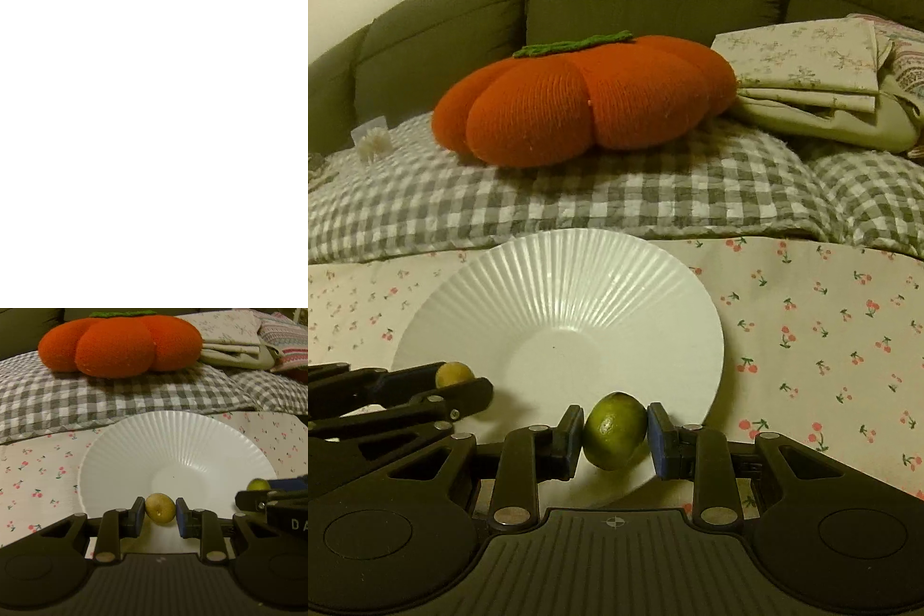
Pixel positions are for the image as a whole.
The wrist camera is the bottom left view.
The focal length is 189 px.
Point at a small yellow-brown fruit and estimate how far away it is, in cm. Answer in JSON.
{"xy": [160, 508], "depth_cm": 14.4}
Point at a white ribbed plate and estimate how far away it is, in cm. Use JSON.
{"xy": [178, 439], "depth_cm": 25.5}
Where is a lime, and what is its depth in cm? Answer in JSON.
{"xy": [258, 484], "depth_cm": 15.9}
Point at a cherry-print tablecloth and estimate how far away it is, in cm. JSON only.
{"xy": [24, 469], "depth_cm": 22.0}
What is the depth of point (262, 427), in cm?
32.7
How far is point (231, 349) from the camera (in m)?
0.448
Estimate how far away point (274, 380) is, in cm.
43.1
